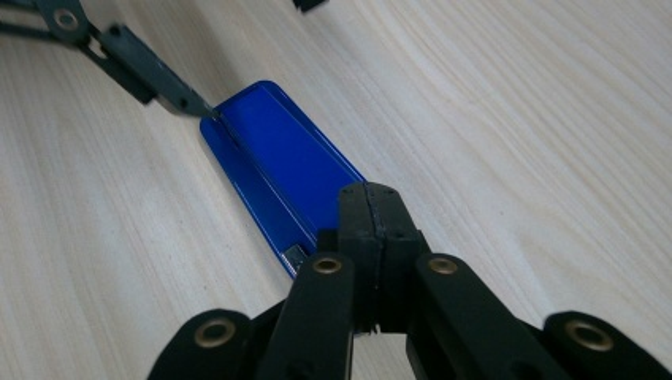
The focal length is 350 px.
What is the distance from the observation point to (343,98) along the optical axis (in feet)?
0.641

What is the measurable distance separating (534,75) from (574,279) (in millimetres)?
119

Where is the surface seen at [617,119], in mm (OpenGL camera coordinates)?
(163, 41, -197)

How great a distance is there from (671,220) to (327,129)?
0.187 m

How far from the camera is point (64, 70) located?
0.196 m

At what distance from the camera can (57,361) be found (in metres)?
0.152

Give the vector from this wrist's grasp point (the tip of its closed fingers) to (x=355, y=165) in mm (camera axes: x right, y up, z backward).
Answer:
(2, 22, -71)

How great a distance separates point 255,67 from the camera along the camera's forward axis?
0.200 m

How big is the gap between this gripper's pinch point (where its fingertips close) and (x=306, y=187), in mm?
57

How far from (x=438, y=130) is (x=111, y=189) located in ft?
0.578

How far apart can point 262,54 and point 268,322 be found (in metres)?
0.176

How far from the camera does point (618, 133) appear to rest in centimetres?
19.4

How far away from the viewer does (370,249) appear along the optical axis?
80 mm

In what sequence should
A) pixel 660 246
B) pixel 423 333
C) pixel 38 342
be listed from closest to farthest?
pixel 423 333
pixel 38 342
pixel 660 246

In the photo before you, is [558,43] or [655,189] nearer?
[655,189]

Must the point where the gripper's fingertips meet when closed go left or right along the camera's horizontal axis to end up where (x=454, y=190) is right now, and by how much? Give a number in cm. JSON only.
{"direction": "right", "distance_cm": 5.4}

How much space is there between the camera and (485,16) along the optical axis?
8.53 inches

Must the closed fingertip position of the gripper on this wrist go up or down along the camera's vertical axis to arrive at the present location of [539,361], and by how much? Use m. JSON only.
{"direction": "down", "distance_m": 0.016}

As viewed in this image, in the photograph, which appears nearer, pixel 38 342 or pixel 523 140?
pixel 38 342

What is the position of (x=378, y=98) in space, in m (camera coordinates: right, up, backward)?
(0.025, 0.053, -0.196)

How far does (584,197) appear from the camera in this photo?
18.2 centimetres

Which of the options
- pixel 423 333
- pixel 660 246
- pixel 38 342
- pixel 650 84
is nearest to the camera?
pixel 423 333

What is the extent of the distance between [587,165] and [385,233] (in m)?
0.168

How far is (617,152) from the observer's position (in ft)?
0.624

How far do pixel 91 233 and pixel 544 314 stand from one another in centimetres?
22.4

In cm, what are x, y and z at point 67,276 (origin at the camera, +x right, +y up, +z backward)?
(-12.7, -4.1, -16.3)

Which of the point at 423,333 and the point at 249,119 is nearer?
the point at 423,333
